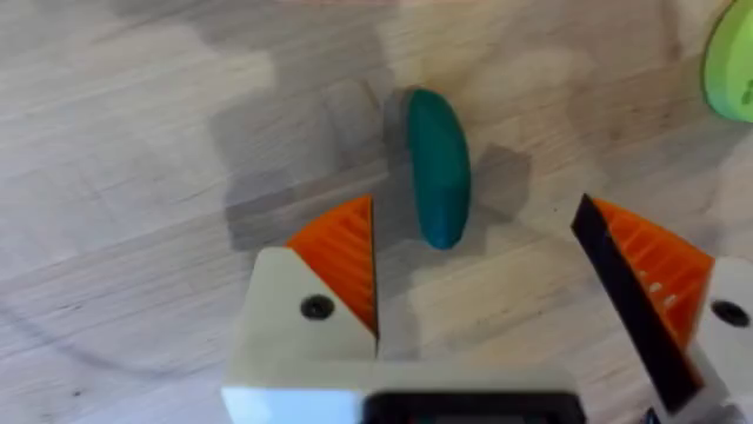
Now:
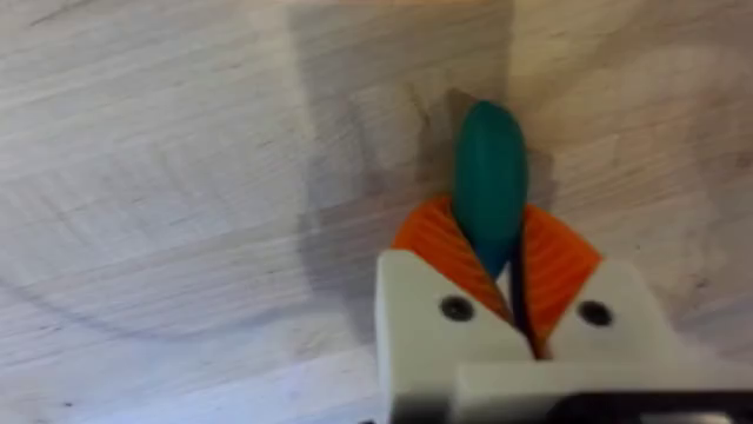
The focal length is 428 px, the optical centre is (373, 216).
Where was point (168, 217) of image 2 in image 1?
[181, 193]
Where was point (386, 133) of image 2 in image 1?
[350, 119]
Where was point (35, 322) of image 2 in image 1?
[57, 300]
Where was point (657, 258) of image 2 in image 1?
[570, 216]
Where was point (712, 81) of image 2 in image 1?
[574, 75]
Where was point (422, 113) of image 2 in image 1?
[375, 103]
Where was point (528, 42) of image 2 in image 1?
[443, 50]
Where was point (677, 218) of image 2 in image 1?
[577, 181]
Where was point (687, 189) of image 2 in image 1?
[578, 157]
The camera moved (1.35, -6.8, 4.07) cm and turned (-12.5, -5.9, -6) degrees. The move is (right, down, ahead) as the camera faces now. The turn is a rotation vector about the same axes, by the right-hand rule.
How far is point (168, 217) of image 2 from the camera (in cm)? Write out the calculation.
Match in image 1: (181, 193)
Lens distortion: small
Without the rotation = (181, 193) rotated by (12.5, 5.9, 6) degrees = (234, 82)
Disparity in y = 82 - 217 = -135 px
Pixels from centre = 82 - 216 = -134 px
Depth = (focal length * move down - pixels from centre * move ahead) / disparity = (428 * (-6.8) - (-134) * 4.07) / (-135) = (-2910.4 - (-545.38)) / (-135) = -2365.02 / (-135) = 17.5 cm
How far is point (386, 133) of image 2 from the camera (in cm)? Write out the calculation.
Match in image 1: (350, 119)
Lens distortion: small
Without the rotation = (350, 119) rotated by (12.5, 5.9, 6) degrees = (410, 14)
Disparity in y = 14 - 133 = -119 px
Pixels from centre = 14 - 216 = -202 px
Depth = (focal length * move down - pixels from centre * move ahead) / disparity = (428 * (-6.8) - (-202) * 4.07) / (-119) = (-2910.4 - (-822.14)) / (-119) = -2088.26 / (-119) = 17.5 cm
